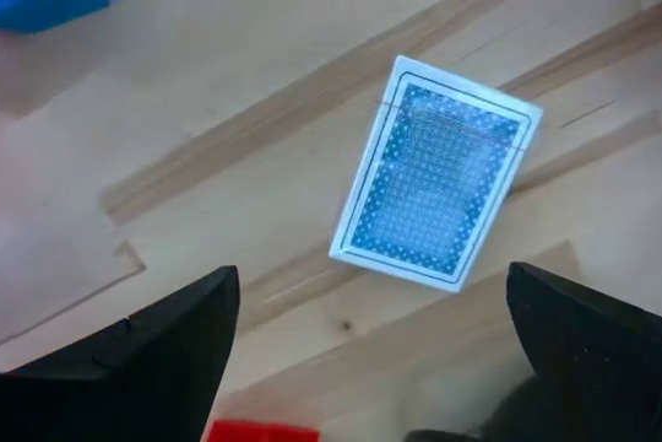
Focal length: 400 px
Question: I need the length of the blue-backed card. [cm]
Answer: 9.0 centimeters

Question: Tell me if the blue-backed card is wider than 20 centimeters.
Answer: No

